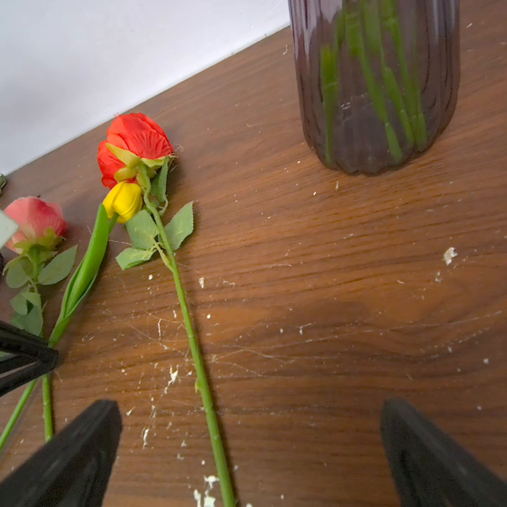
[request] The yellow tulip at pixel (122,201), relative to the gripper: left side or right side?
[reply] left
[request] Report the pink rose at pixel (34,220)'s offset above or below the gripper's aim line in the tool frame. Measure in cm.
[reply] 3.0 cm down
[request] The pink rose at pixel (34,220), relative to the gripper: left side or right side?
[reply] left
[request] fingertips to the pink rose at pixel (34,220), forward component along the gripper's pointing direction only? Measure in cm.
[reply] 25.4 cm
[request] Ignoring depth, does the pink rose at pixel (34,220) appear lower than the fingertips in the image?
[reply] no
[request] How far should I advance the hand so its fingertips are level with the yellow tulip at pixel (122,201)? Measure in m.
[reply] 0.232 m
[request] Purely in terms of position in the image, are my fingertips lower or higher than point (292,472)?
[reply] higher
